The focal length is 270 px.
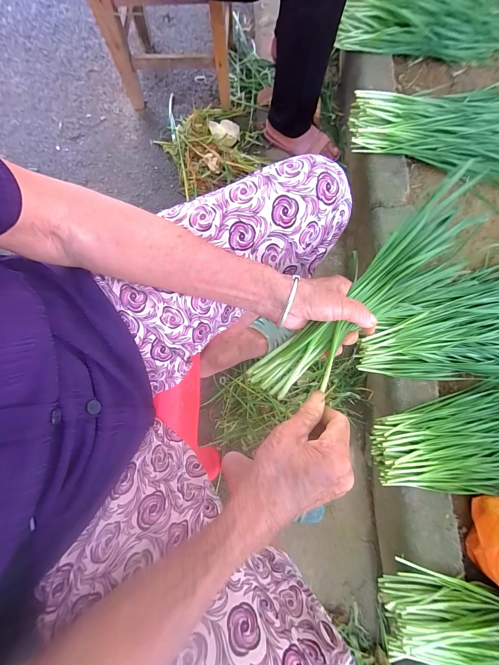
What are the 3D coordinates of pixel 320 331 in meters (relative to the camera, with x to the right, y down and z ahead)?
(0.077, -0.001, 0.295)

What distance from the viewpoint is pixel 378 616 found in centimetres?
58.5

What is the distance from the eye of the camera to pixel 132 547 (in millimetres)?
247

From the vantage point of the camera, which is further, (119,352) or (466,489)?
(466,489)

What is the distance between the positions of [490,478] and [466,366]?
19.5 cm

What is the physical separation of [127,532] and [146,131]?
0.96 metres

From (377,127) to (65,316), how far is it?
710mm

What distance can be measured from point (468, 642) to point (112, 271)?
2.400ft

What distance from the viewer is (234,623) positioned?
232 millimetres

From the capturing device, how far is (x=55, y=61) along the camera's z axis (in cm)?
83.8

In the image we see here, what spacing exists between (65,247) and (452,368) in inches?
25.49

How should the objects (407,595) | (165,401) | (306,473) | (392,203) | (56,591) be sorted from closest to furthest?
(306,473)
(56,591)
(165,401)
(407,595)
(392,203)

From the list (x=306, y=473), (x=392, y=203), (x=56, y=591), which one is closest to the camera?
(x=306, y=473)

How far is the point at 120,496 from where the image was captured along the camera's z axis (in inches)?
10.42

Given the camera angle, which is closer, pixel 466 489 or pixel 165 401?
pixel 165 401

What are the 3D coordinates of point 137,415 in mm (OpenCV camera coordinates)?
(-115, 85, 278)

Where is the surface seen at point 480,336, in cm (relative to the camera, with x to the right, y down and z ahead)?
(42.9, 0.8, 50.5)

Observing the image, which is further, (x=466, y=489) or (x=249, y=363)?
(x=249, y=363)

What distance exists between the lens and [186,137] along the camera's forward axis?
2.449 ft

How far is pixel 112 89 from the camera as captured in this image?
2.691 ft

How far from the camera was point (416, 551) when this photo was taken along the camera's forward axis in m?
0.48

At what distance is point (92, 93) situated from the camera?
82.3 centimetres

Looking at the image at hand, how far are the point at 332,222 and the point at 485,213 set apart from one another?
55.0cm
